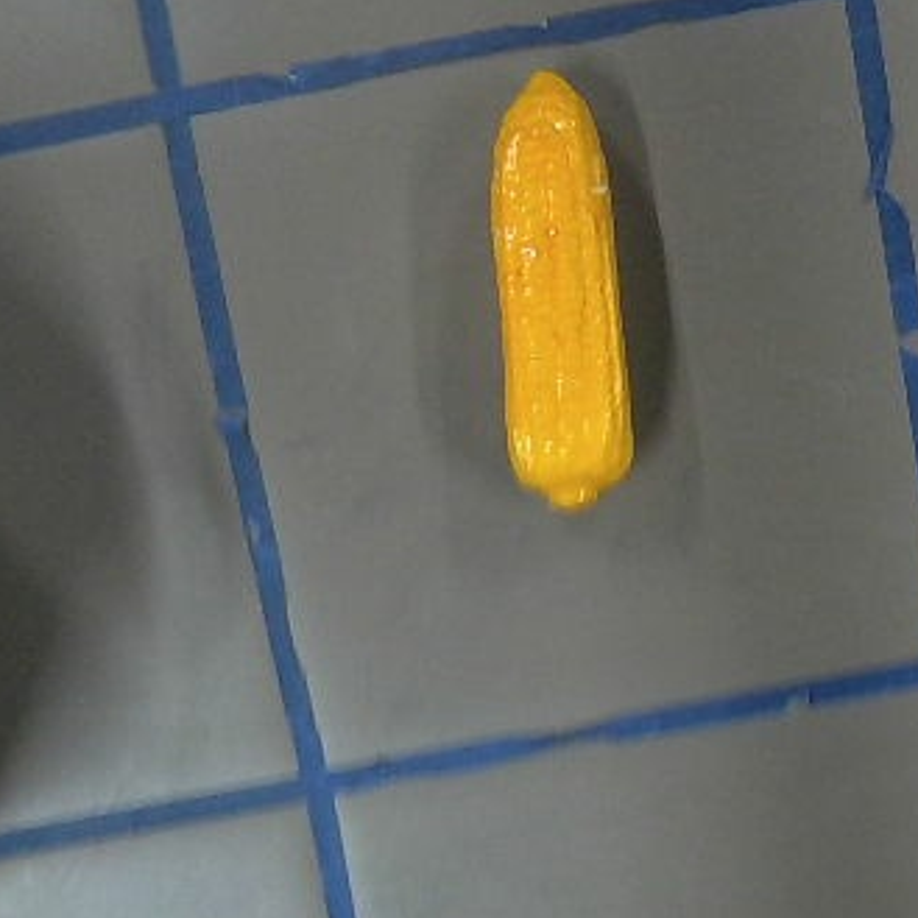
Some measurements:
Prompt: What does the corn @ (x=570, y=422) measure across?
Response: 3.7 cm

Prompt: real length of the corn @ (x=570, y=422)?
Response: 13.9 cm

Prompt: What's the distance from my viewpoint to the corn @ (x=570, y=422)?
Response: 41.2 cm

